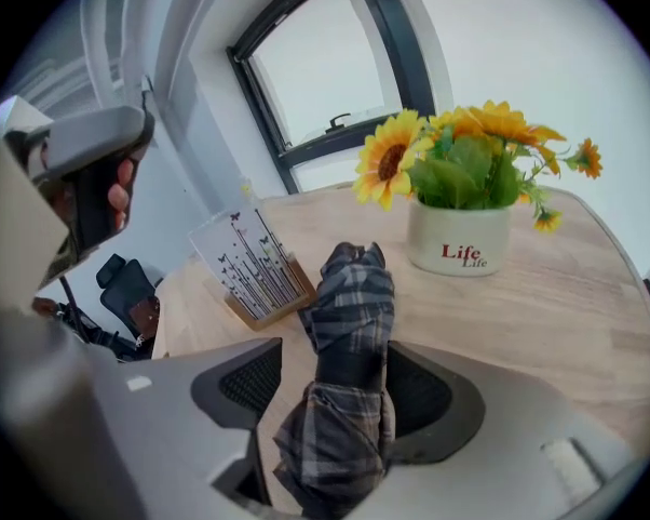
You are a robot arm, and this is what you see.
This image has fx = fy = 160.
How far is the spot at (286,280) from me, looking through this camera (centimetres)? About 19.5 cm from the camera.
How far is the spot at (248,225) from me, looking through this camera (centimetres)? About 16.8 cm from the camera.
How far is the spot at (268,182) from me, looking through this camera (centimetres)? About 96.6 cm from the camera.
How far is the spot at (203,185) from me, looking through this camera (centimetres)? About 112.0 cm from the camera.
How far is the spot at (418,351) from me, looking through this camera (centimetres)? About 6.6 cm from the camera.
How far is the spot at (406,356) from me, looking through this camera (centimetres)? About 6.5 cm from the camera.
